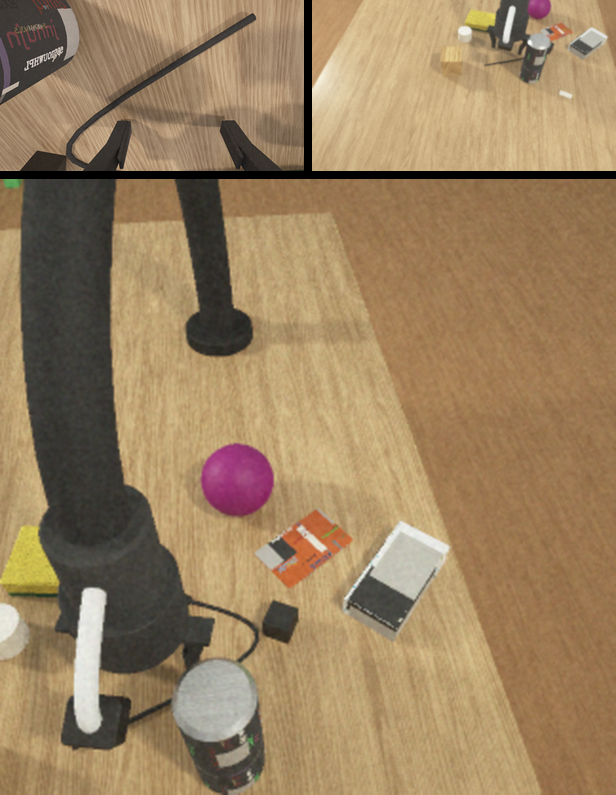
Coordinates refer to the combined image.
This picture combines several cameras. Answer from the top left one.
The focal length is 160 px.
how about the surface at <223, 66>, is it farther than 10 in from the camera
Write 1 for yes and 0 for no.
0
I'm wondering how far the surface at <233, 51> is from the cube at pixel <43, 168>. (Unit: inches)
6.5 in
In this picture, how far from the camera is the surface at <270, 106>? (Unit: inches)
4.5 in
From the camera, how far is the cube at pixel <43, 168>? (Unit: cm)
13.4 cm
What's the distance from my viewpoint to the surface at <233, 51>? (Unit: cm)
10.0 cm
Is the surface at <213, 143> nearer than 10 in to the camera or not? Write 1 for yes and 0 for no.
1
